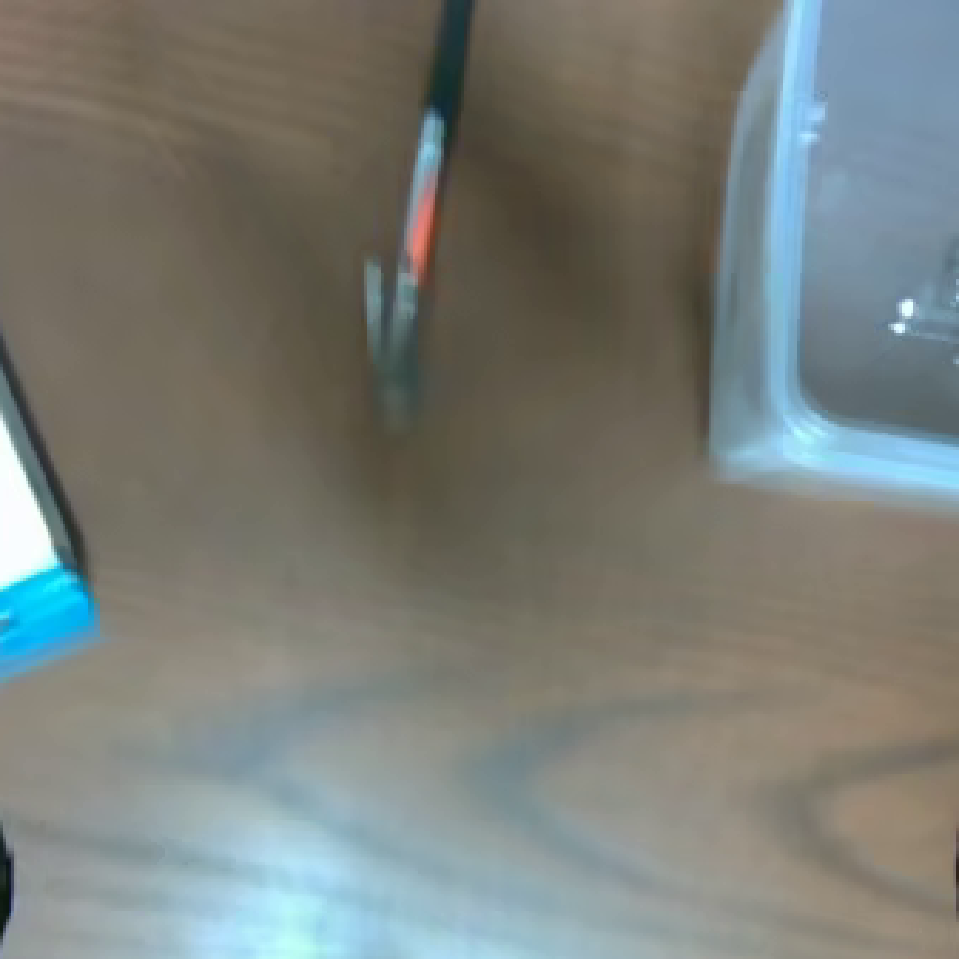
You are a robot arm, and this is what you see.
(1) Needed: the hand-frame displacement taking the fingertips to the container at <949, 118>. Answer in a sentence.
Solution: My fingers reach the container at <949, 118> once I move 181mm right, 52mm up and 346mm forward.
